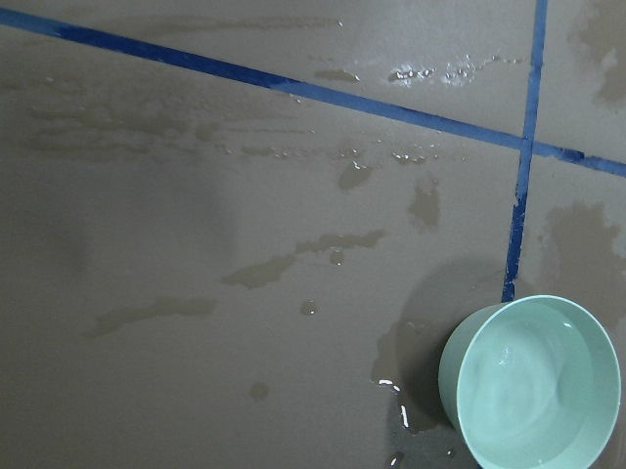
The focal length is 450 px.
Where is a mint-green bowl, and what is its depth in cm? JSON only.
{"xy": [531, 386], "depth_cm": 31.9}
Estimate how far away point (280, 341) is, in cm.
28.9
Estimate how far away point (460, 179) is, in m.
0.323
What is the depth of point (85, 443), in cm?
26.0
